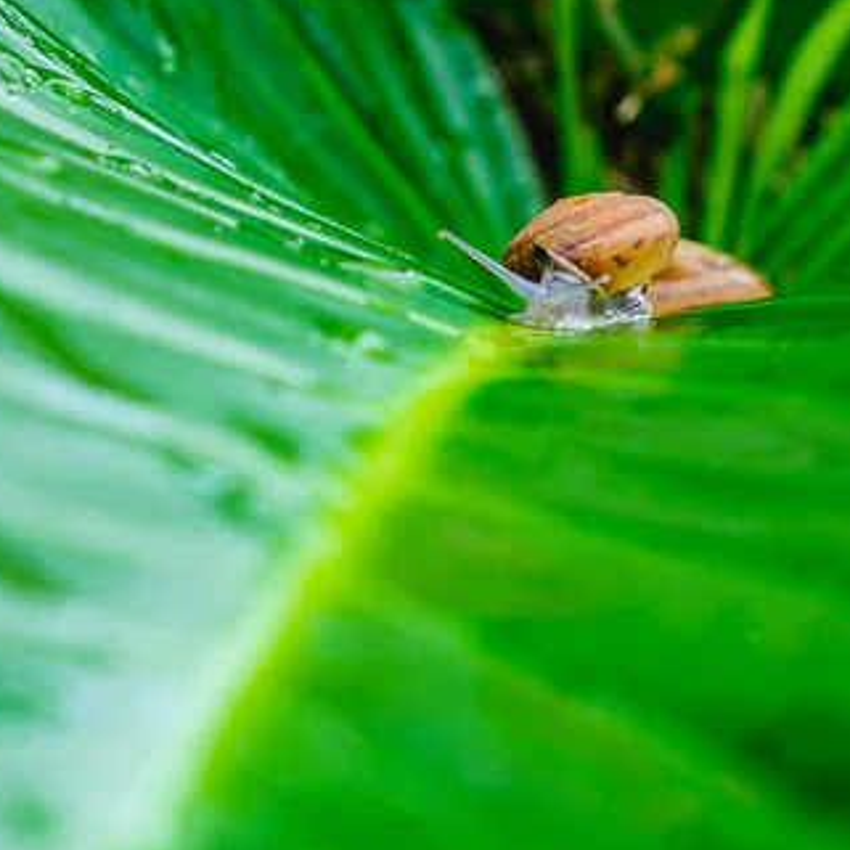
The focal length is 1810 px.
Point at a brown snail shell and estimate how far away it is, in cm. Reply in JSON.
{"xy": [599, 239], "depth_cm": 20.1}
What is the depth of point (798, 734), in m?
0.116
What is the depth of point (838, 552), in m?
0.125
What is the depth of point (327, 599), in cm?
12.2
